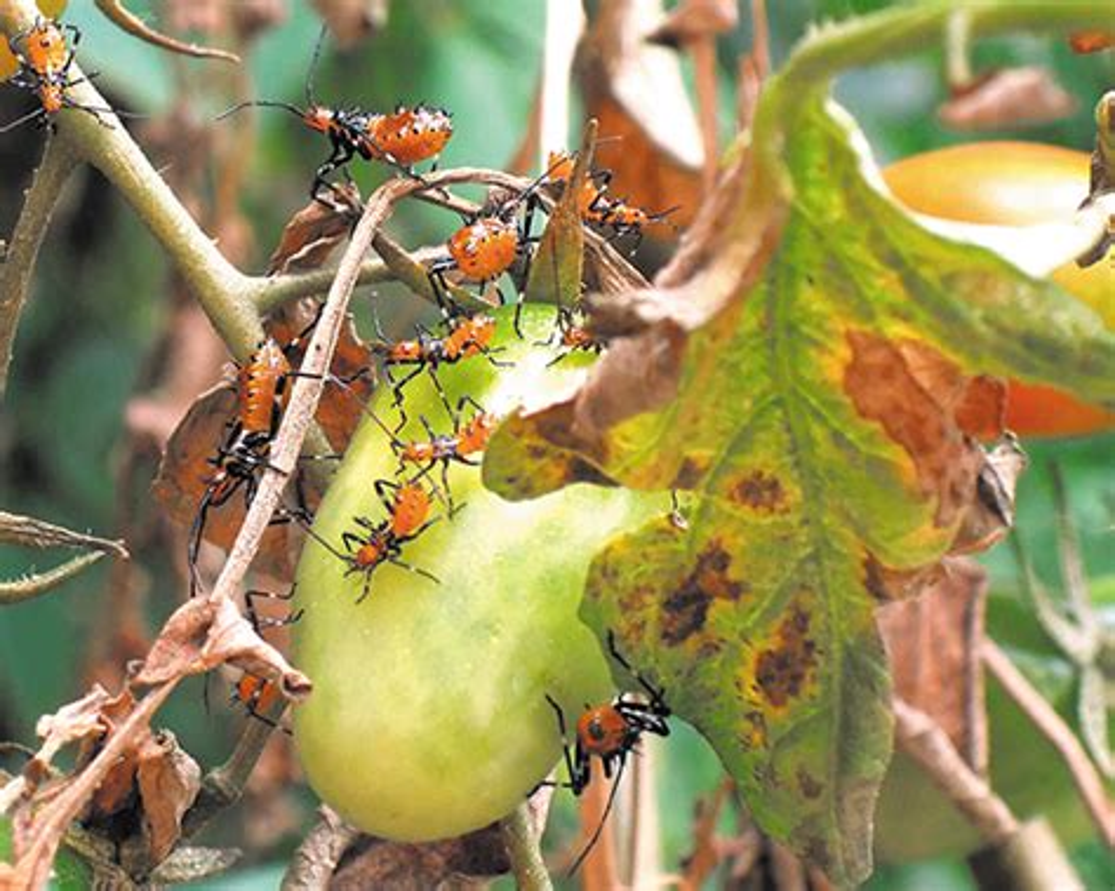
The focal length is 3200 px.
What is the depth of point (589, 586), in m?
0.28
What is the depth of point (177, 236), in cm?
30.0
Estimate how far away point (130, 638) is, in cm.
48.7
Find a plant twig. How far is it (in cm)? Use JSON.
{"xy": [951, 774], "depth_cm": 39.9}
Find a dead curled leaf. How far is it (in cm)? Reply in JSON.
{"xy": [942, 654], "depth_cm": 40.9}
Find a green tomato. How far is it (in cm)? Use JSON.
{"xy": [459, 635], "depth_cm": 28.2}
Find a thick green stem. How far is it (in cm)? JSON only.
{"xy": [165, 219], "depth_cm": 30.0}
